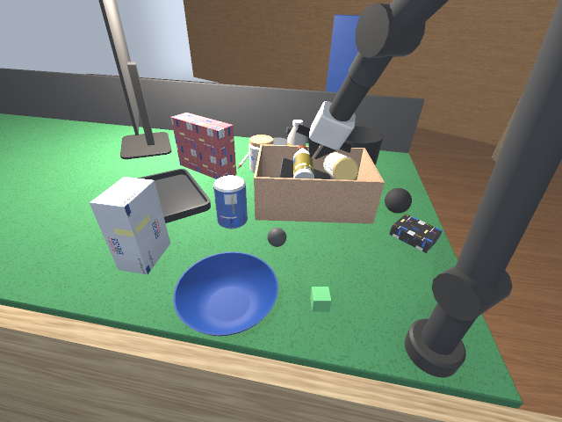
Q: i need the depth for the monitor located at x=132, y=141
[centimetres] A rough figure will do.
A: 108 centimetres
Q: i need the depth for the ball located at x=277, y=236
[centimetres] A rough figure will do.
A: 61 centimetres
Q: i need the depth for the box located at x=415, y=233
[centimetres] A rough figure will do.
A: 65 centimetres
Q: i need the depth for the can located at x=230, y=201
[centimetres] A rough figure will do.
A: 64 centimetres
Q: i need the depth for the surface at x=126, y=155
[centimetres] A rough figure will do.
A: 98 centimetres
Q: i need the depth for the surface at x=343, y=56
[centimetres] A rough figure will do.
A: 176 centimetres
